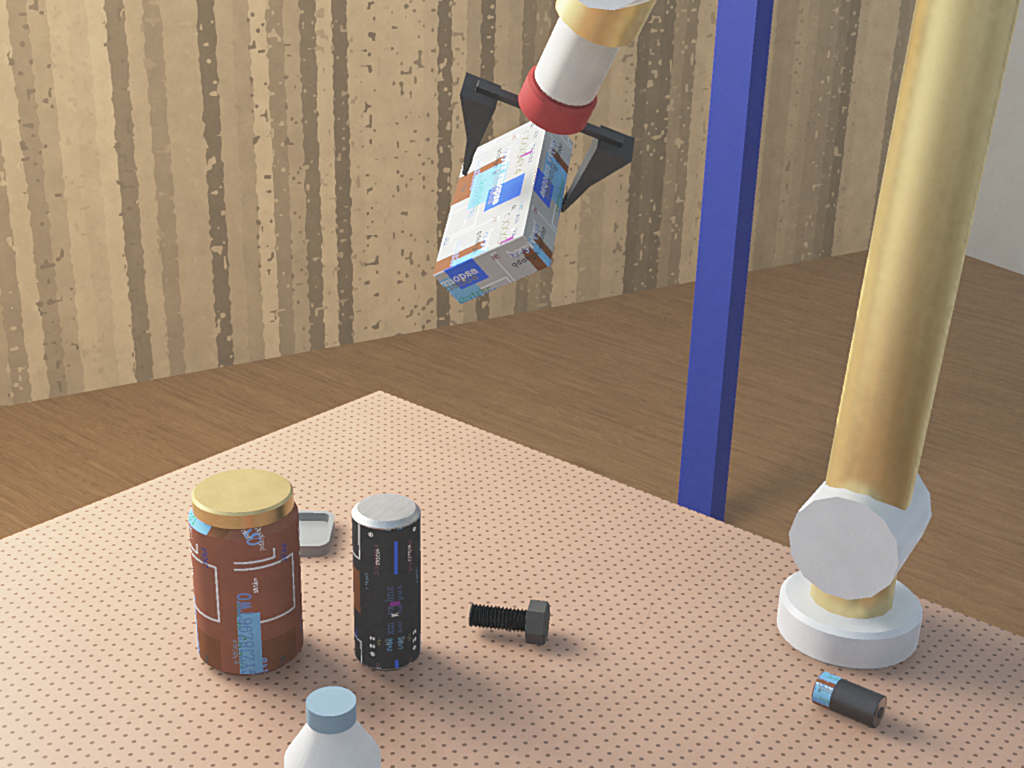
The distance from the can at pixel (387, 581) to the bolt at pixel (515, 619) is 13 centimeters.
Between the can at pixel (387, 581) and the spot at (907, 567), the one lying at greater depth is the spot at (907, 567).
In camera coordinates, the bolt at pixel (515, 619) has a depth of 112 centimeters.
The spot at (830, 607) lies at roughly 112 centimeters from the camera.
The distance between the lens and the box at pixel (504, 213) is 115 centimeters.
